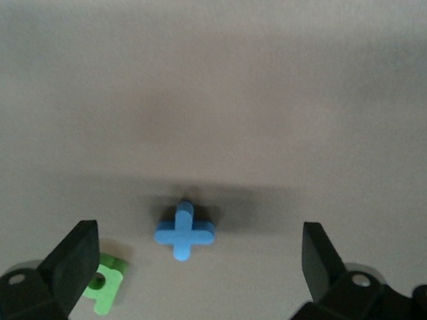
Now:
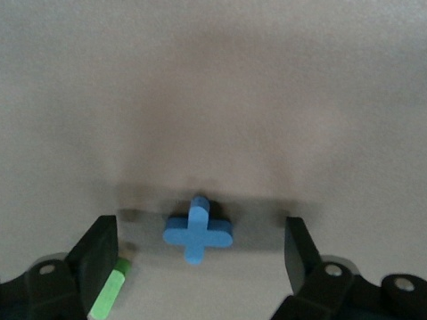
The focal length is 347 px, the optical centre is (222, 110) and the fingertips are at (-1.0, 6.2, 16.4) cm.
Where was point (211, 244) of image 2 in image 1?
[197, 242]
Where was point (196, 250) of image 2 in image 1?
[183, 248]
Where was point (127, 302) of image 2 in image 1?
[125, 298]
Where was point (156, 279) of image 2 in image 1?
[150, 275]
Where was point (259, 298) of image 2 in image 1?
[242, 287]
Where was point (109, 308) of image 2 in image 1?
[110, 305]
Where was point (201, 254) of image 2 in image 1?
[188, 251]
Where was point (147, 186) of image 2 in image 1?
[139, 186]
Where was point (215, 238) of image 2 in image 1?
[200, 237]
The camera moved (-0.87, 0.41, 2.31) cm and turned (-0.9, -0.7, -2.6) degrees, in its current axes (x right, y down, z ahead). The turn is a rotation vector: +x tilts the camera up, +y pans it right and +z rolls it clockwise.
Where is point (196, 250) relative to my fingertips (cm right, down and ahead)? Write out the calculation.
Match in image 1: (183, 248)
Lens distortion: small
Corrected for the turn = (183, 248) rotated by (0.9, 0.7, 2.6) degrees = (181, 240)
Disparity in x = 181 - 196 = -15 px
Pixels from centre = 181 - 222 = -41 px
Depth = (focal length * move right - pixels from centre * move ahead) / disparity = (347 * (-0.87) - (-41) * 2.31) / (-15) = (-301.89 - (-94.71)) / (-15) = -207.18 / (-15) = 13.8 cm
Right of the camera = (x - centre x) * depth / focal length = (196 - 222) * 13.8 / 347 = -1.0 cm
Down from the camera = (y - centre y) * depth / focal length = (250 - 110) * 13.8 / 347 = 5.6 cm
Offset = (right, down, depth) - fingertips = (-1.0, 5.6, 13.8) - (-1.0, 6.2, 16.4) = (0.0, -0.6, -2.6) cm
Would the fingertips close on that exact spot? maybe
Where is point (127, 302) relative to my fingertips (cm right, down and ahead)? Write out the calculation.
Match in image 1: (125, 298)
Lens distortion: small
Corrected for the turn = (125, 298) rotated by (0.9, 0.7, 2.6) degrees = (122, 286)
Disparity in y = 286 - 302 = -16 px
Pixels from centre = 286 - 110 = 176 px
Depth = (focal length * move down - pixels from centre * move ahead) / disparity = (347 * 0.41 - 176 * 2.31) / (-16) = (142.27 - 406.56) / (-16) = -264.29 / (-16) = 16.5 cm
Right of the camera = (x - centre x) * depth / focal length = (127 - 222) * 16.5 / 347 = -4.5 cm
Down from the camera = (y - centre y) * depth / focal length = (302 - 110) * 16.5 / 347 = 9.1 cm
Offset = (right, down, depth) - fingertips = (-4.5, 9.1, 16.5) - (-1.0, 6.2, 16.4) = (-3.5, 2.9, 0.1) cm
Would the fingertips close on that exact spot? no
